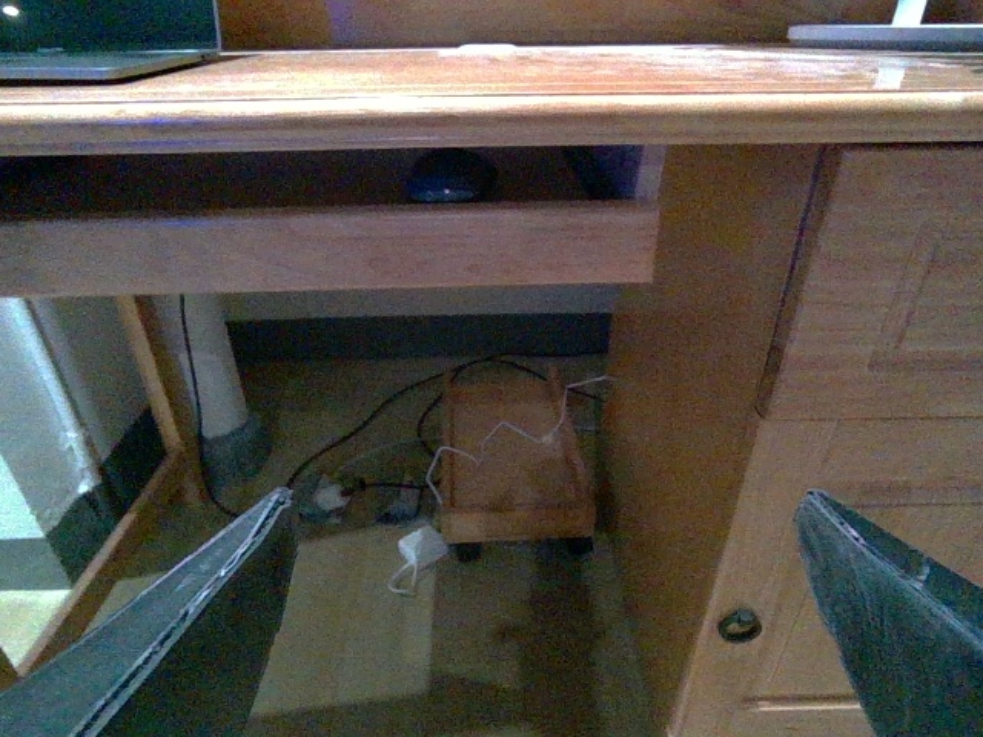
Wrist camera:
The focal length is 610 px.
How far across, left or right, is the mouse at pixel column 450, row 177 from the jaws?
=> 0.034 metres to the left.
How far forward until the jaws are level with the mouse at pixel column 450, row 177?
=> 0.298 metres.
